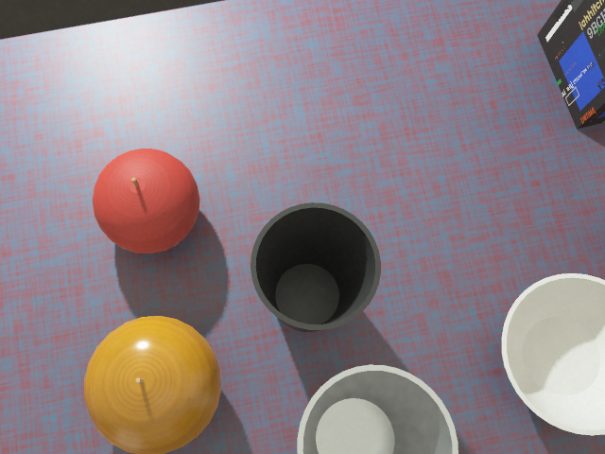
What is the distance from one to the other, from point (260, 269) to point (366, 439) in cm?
14.2

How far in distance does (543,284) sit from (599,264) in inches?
2.73

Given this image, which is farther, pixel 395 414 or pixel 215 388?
pixel 395 414

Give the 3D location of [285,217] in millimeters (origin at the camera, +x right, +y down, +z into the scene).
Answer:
(-10, -6, 367)

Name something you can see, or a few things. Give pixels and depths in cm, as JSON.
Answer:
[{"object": "cup", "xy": [315, 267], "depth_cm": 45.6}, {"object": "bowl", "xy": [581, 354], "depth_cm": 44.7}]

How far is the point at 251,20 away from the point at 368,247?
0.791 feet

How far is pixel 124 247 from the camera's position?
1.384 feet

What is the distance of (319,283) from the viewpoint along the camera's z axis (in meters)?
0.453

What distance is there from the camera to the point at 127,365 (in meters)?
0.363

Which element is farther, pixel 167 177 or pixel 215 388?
pixel 167 177

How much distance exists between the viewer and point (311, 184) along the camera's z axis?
477 mm

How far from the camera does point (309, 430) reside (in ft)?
1.203

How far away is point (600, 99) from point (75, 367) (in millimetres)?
407

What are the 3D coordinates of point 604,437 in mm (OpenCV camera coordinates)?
(199, 139, 437)

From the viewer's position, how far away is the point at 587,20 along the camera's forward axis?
0.451m

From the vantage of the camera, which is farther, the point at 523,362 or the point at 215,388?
the point at 523,362

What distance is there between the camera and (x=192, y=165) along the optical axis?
478mm

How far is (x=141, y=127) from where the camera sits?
48.4cm
